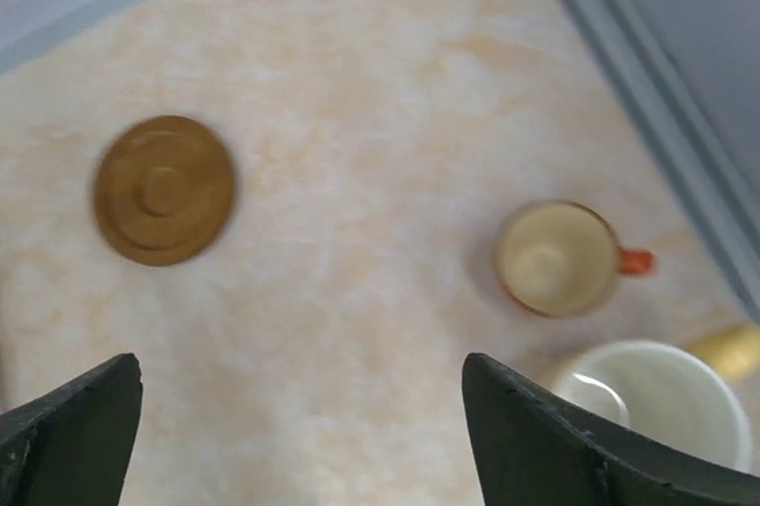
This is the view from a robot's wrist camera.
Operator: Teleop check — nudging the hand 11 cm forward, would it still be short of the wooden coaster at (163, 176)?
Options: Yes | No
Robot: Yes
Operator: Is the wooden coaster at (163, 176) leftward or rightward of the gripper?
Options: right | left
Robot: left
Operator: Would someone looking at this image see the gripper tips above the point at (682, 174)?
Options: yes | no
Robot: no
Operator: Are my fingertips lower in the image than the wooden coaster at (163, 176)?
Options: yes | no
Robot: yes
